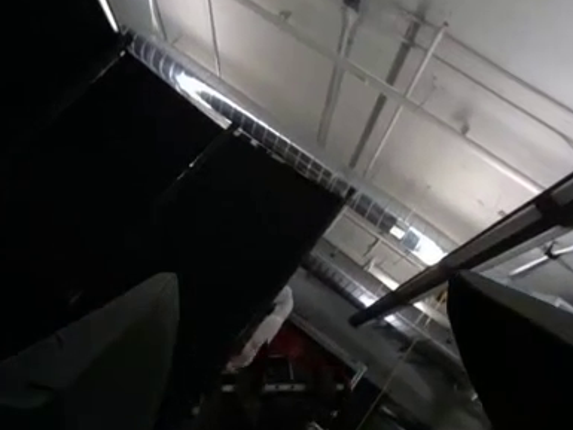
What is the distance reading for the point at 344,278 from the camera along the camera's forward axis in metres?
5.072

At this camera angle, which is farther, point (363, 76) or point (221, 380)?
point (363, 76)

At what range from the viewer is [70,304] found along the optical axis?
5.034ft

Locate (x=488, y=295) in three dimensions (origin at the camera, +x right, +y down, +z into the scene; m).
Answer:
(0.038, 0.015, 0.093)

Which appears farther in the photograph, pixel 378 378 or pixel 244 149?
pixel 378 378

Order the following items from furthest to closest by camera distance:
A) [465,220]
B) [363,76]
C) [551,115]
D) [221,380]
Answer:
[465,220] > [363,76] > [551,115] > [221,380]

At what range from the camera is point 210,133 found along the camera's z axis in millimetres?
1830

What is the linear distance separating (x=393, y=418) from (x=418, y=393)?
376 millimetres

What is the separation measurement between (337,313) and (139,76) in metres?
3.915

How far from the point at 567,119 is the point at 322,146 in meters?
1.992

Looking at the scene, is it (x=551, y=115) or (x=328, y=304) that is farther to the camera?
(x=328, y=304)

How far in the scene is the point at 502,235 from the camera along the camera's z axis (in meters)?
2.458

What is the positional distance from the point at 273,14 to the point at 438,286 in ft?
7.046

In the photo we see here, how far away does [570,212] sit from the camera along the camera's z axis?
1.899 m

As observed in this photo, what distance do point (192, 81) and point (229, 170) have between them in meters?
2.486

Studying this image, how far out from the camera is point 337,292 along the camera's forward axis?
17.456 feet

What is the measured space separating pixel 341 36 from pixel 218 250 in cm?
174.3

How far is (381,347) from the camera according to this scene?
5.190 meters

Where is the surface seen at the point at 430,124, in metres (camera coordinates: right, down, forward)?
(0.870, -0.549, 2.934)

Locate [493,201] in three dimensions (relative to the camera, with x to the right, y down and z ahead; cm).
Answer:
(131.3, -8.6, 309.7)

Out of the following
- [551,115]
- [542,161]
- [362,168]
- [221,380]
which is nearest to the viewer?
[221,380]

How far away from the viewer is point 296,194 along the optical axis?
1.689 m

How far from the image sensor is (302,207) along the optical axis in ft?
5.457
